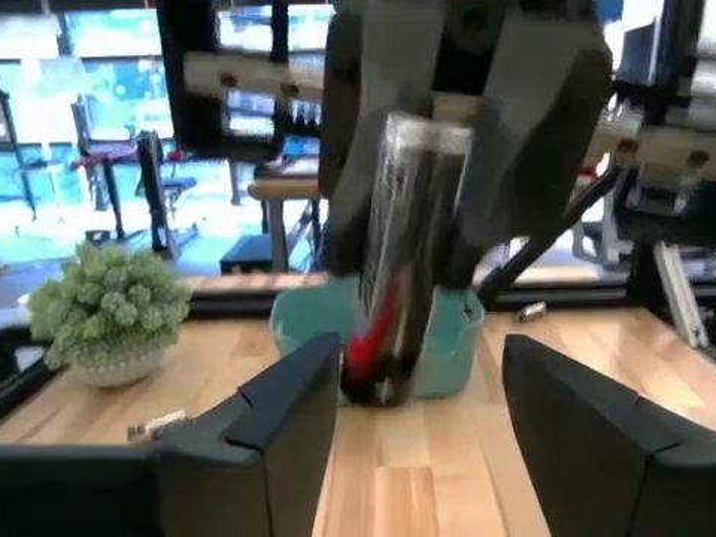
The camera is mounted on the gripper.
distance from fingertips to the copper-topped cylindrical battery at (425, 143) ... 6 cm.
